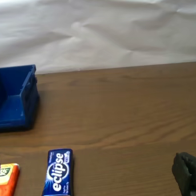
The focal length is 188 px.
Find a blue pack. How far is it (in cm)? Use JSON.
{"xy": [58, 172], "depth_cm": 25.2}
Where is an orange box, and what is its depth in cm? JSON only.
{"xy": [4, 176], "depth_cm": 26.4}
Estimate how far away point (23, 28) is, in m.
0.54
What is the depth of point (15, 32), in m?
0.54
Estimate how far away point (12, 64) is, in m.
0.59
